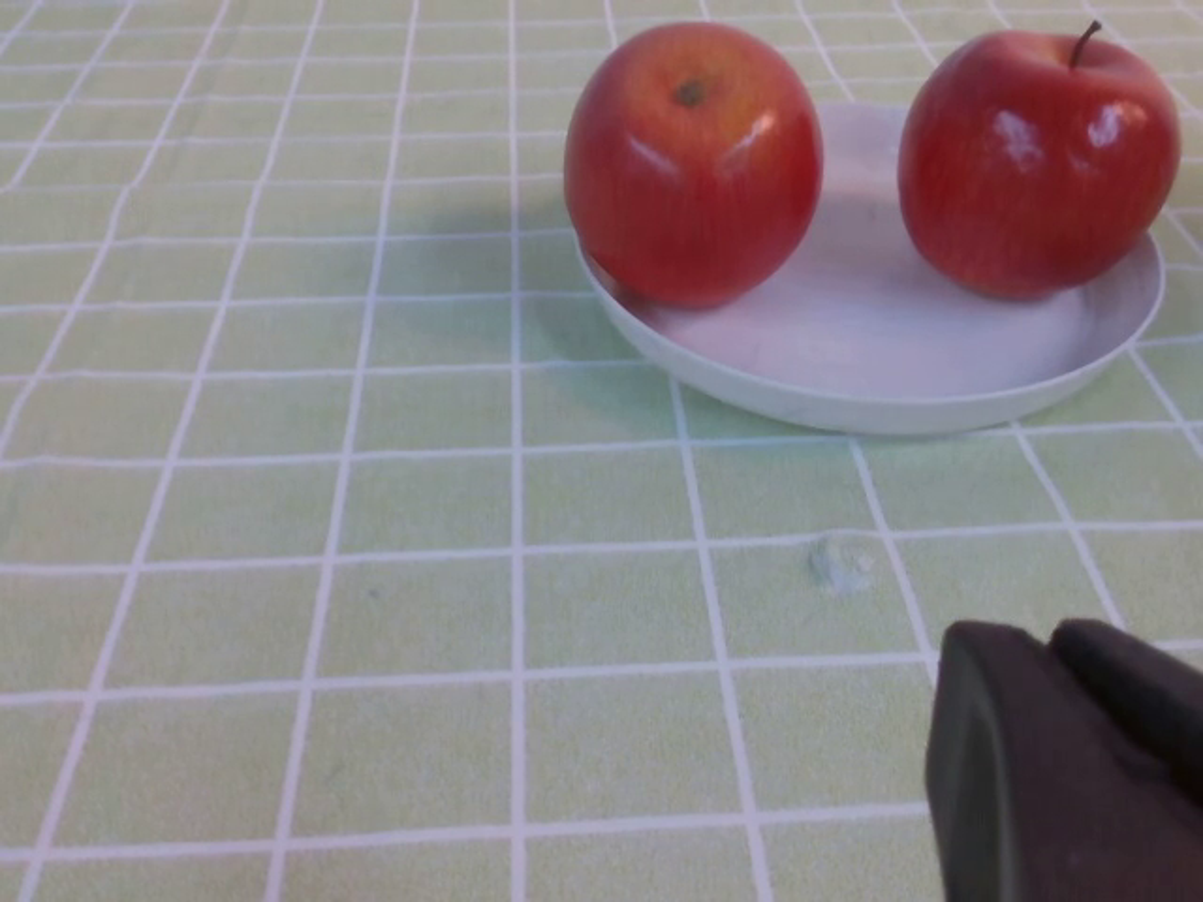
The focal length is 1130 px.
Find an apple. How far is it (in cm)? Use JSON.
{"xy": [696, 141], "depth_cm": 31.6}
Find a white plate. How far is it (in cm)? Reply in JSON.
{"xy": [858, 339], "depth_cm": 35.7}
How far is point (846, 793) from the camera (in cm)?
24.0
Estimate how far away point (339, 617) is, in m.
0.28
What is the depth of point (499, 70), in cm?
51.8
